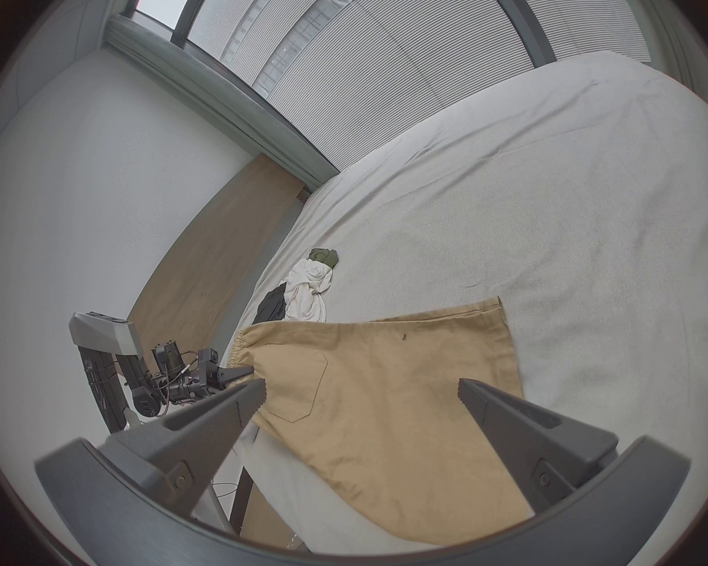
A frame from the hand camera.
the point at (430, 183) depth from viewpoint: 0.442 m
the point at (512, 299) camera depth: 0.201 m
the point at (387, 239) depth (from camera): 0.449 m
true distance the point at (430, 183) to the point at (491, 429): 0.500 m
